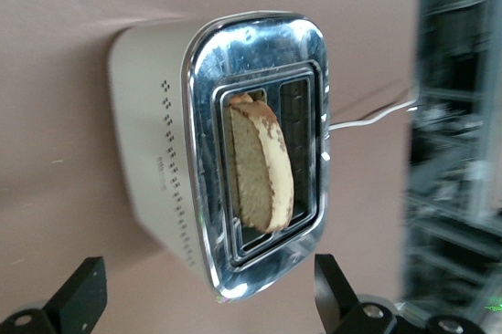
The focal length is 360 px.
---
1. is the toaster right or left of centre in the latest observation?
left
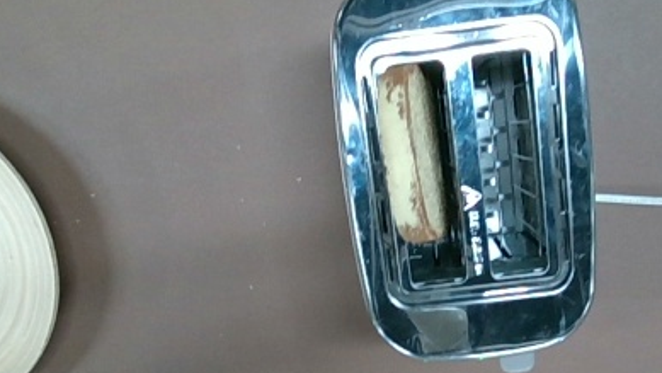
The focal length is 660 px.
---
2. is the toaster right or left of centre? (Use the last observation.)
right
